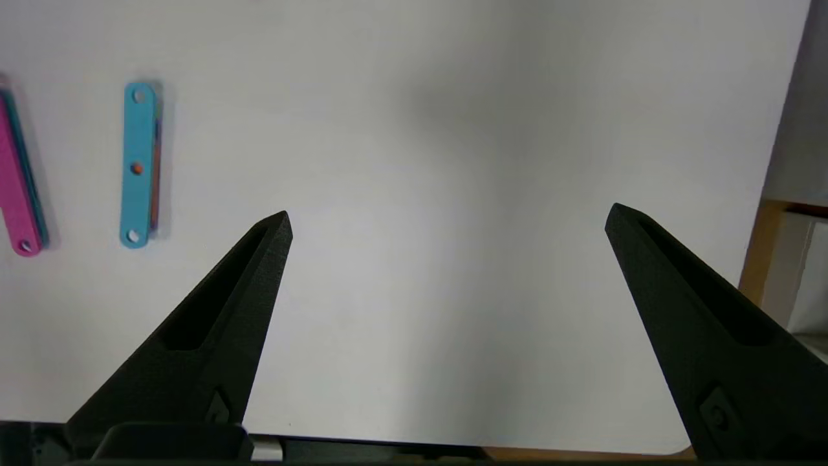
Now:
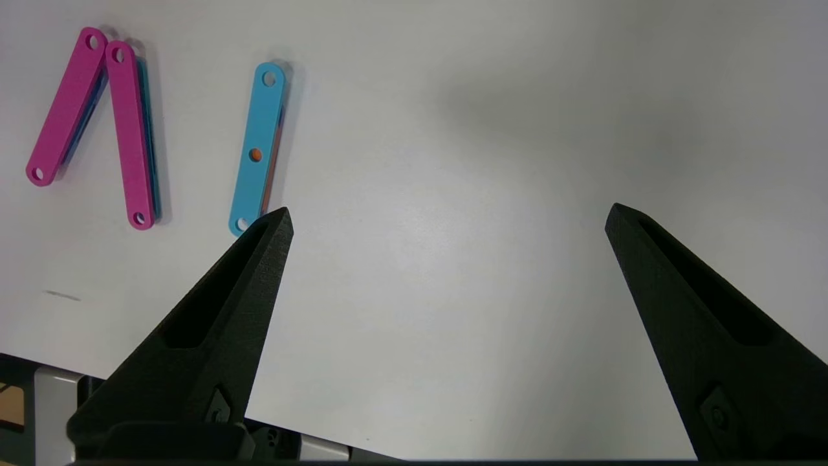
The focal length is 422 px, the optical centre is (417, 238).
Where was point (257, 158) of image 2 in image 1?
[139, 171]
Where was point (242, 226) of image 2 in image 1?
[134, 238]
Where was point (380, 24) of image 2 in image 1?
[237, 39]
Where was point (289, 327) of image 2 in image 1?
hidden
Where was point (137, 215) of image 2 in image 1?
[22, 242]
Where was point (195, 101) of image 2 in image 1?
[69, 125]
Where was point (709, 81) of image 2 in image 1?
[517, 62]
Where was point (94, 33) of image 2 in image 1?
out of view
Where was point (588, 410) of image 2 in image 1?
[477, 356]
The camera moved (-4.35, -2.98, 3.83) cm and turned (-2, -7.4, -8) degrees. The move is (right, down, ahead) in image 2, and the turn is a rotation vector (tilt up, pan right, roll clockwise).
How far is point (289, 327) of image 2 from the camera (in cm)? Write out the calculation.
Match in image 1: hidden, so can't triangulate
Depth by eye ≈ 32.4 cm
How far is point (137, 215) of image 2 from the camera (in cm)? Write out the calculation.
Match in image 1: (22, 242)
Lens distortion: small
With the camera's turn undone = (22, 242) rotated by (2, 7.4, 8) degrees = (117, 182)
Disparity in y = 182 − 215 = -33 px
Pixels from centre = 182 − 238 = -56 px
Depth = (focal length × move down − pixels from centre × move ahead) ÷ disparity = (422 × (-2.98) − (-56) × 3.83) ÷ (-33) = (-1257.56 − (-214.48)) ÷ (-33) = -1043.08 ÷ (-33) = 31.6 cm
